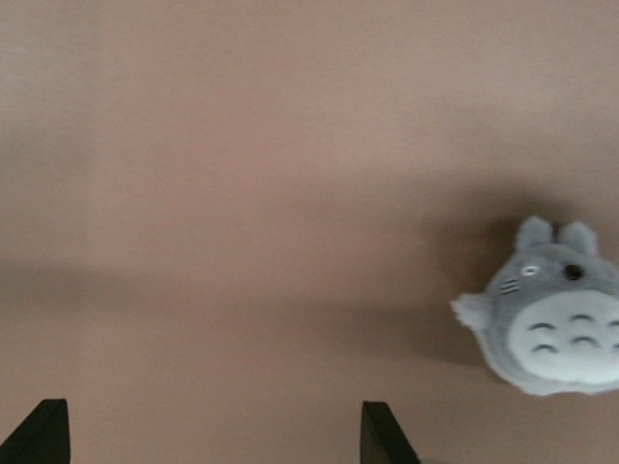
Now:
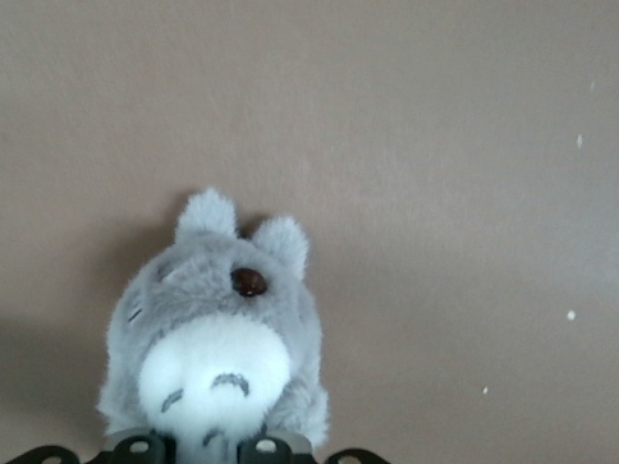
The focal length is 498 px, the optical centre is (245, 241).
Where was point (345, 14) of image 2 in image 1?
[605, 91]
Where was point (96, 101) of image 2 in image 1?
[473, 174]
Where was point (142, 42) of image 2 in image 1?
[493, 139]
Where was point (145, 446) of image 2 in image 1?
on the gripper
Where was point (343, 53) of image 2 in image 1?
[605, 113]
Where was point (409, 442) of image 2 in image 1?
out of view
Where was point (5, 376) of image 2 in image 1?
[438, 321]
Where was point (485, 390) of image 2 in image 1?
out of view
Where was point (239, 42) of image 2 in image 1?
[544, 125]
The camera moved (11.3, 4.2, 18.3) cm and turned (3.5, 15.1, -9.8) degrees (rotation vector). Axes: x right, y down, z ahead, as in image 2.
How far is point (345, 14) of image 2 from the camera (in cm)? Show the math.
Match in image 1: (605, 91)
Lens distortion: small
With the camera's turn undone = (605, 91) rotated by (-3.5, -15.1, 9.8) degrees = (445, 185)
Shift in y = 185 - 14 = 171 px
Pixels from centre = 185 - 241 = -56 px
Depth = (focal length · move down - pixels from centre · move ahead) / shift = (498 · 4.2 - (-56) · 18.3) / 171 = (2091.6 - (-1024.8)) / 171 = 3116.4 / 171 = 18.2 cm
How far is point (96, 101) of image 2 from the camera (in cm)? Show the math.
Match in image 1: (473, 174)
Lens distortion: small
With the camera's turn undone = (473, 174) rotated by (-3.5, -15.1, 9.8) degrees = (333, 235)
Shift in x = 333 - 96 = 237 px
Pixels from centre = 333 - 245 = 88 px
Depth = (focal length · move right - pixels from centre · move ahead) / shift = (498 · 11.3 - 88 · 18.3) / 237 = (5627.4 - 1610.4) / 237 = 4017 / 237 = 16.9 cm
